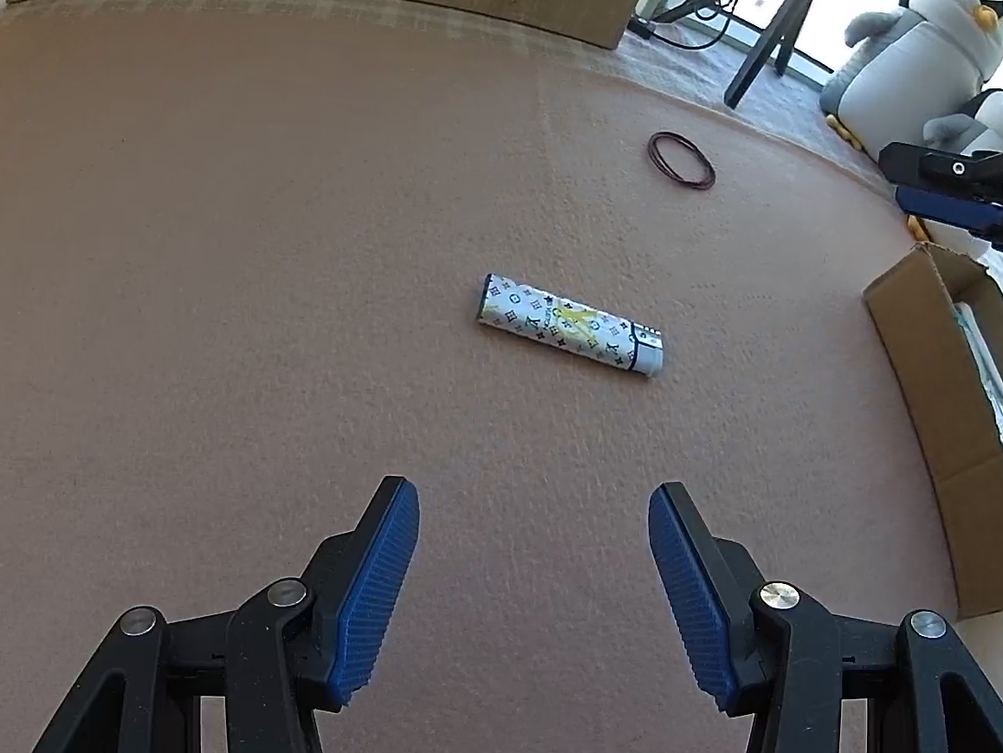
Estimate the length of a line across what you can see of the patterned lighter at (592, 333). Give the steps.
Actual size ≈ 8.2 cm
Endpoints: (481, 297), (663, 356)
Size in pixels = √((663 − 481)² + (356 − 297)²) = 191 px
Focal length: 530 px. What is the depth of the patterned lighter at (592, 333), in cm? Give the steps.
Depth = focal length × actual size ÷ size in pixels = 530 × 8.2 ÷ 191 = 22.8 cm
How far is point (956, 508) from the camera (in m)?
0.253
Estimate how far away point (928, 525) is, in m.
0.258
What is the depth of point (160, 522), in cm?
13.7
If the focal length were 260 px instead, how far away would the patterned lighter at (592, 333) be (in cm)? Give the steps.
Depth = focal length × actual size ÷ size in pixels = 260 × 8.2 ÷ 191 = 11.2 cm
